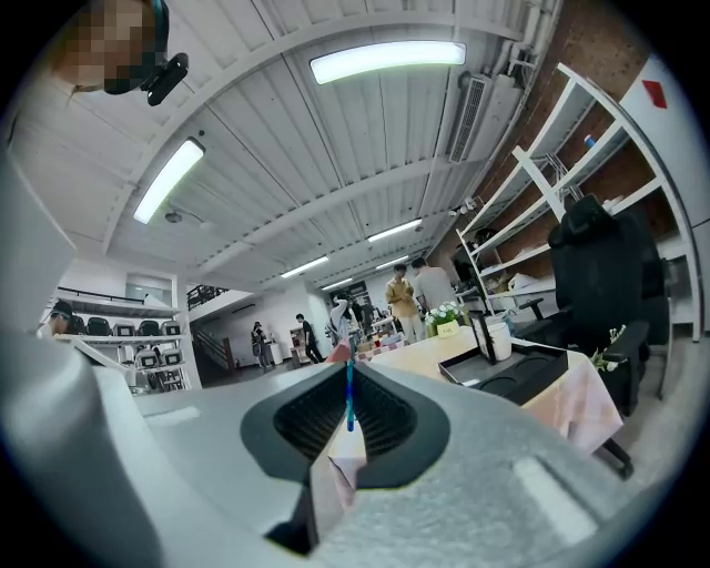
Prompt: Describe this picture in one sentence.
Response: A fisheye view past a grey gripper shows a large white room with ceiling lights, shelves, several people in the background, and a table with a black tray and flowers beside a black office chair.

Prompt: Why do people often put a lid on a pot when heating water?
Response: A lid keeps heat and steam in, so the water boils faster.

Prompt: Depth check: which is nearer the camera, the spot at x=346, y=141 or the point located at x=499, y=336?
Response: the point located at x=499, y=336

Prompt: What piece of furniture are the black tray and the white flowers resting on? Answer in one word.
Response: Table

